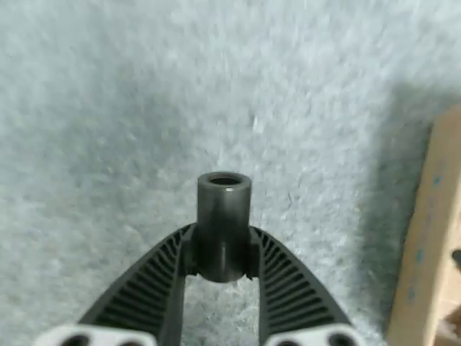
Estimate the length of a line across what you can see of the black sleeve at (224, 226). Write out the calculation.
True size ≈ 1.8 cm
Endpoints: (196, 225), (249, 228)
Size in the image = √((249 − 196)² + (228 − 225)²) = 53 px
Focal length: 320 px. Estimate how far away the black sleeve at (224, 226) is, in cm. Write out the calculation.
Distance from the camera = focal length × true size / size in the image = 320 × 1.8 / 53 = 10.9 cm
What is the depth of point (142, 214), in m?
0.240
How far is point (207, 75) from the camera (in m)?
0.244
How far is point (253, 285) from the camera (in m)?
0.224
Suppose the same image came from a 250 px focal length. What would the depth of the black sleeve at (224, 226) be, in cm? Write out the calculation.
Distance from the camera = focal length × true size / size in the image = 250 × 1.8 / 53 = 8.5 cm
